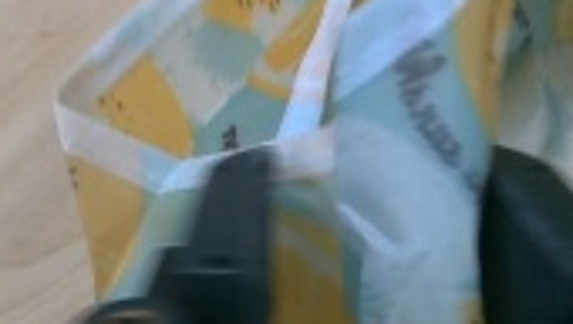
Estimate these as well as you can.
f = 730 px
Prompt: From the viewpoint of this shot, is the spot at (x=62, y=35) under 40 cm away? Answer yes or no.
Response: Yes

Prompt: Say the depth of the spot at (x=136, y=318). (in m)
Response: In camera coordinates, the spot at (x=136, y=318) has a depth of 0.070 m.

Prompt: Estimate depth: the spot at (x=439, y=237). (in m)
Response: Seen from the camera, the spot at (x=439, y=237) lies at a depth of 0.091 m.

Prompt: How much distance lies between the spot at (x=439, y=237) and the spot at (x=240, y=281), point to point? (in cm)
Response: The Euclidean distance from the spot at (x=439, y=237) to the spot at (x=240, y=281) measures 2.9 cm.

